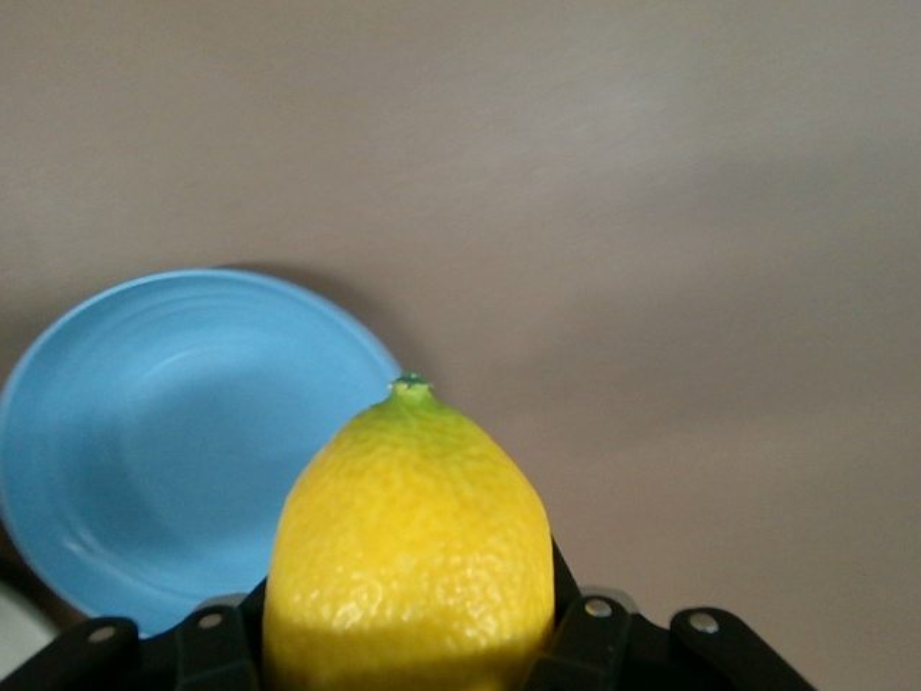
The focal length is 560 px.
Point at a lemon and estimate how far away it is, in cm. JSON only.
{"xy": [410, 582], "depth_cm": 10.4}
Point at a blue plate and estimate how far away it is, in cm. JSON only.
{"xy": [164, 416], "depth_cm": 27.9}
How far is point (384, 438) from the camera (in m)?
0.123
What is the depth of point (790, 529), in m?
0.359
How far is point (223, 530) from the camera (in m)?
0.289
